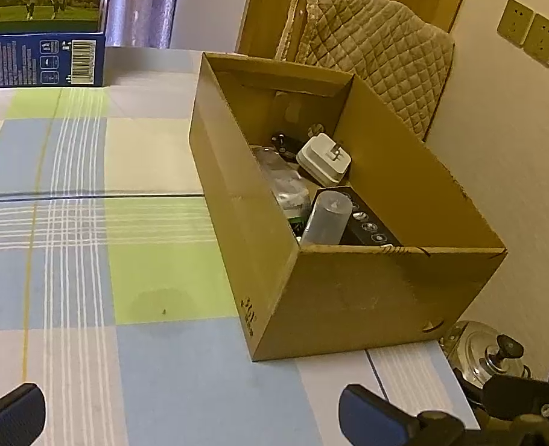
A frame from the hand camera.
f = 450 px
Which is further into the scene, the surface at column 268, row 265 or the surface at column 500, row 17?
=> surface at column 500, row 17
Along the viewing direction, how far away is the surface at column 345, row 293? Give it in inches. Just the number.
=> 13.0
Calculate the distance from the surface at column 345, row 293 to the surface at column 432, row 0. Give it in inches. Just the number.
=> 35.3
What distance is the surface at column 432, row 0 from the camera at? Give it in inches. Just the number.
=> 36.6
Which of the surface at column 202, row 120 and the surface at column 544, row 185 is at the front, depth-wise?
=> surface at column 202, row 120
Work out how far the surface at column 4, row 232 is from the camera's viewpoint. Give it in inches. Just the number.
=> 15.5
